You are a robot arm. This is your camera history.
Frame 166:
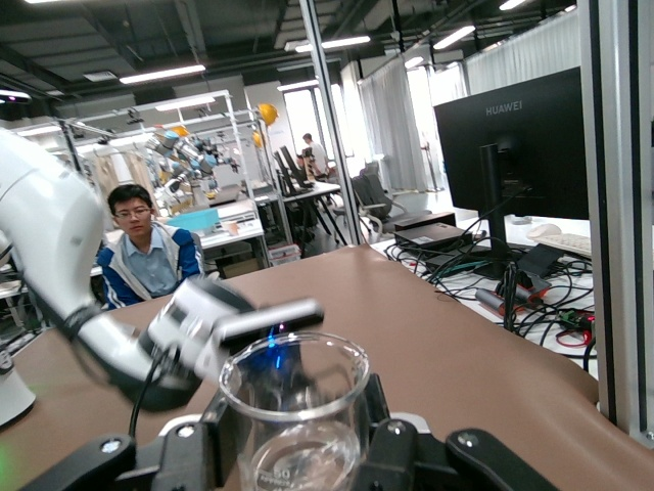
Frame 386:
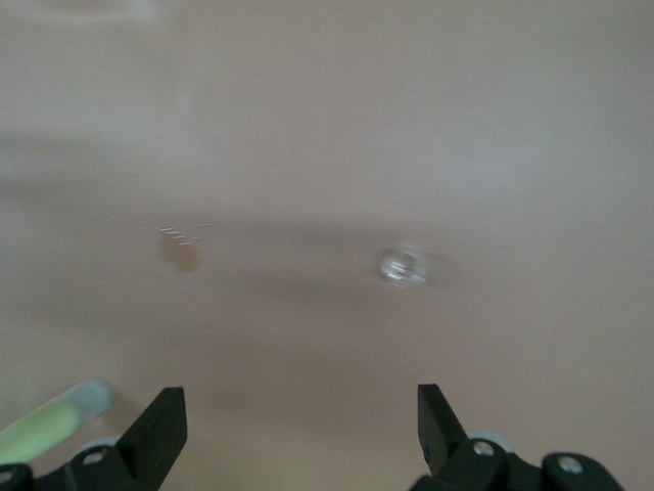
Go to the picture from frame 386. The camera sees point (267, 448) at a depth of 71 centimeters.
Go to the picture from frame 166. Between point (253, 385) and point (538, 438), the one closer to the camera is point (253, 385).
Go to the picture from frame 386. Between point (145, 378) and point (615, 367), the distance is 78 centimeters.
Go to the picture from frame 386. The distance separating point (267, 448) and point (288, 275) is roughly 32 centimeters.
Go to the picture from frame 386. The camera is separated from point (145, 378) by 74 centimeters.
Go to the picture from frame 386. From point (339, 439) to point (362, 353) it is 16 centimeters.
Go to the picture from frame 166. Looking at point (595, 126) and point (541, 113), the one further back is point (541, 113).
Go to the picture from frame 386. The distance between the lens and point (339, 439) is 68 centimeters.
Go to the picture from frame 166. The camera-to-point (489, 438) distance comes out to 11 centimeters.
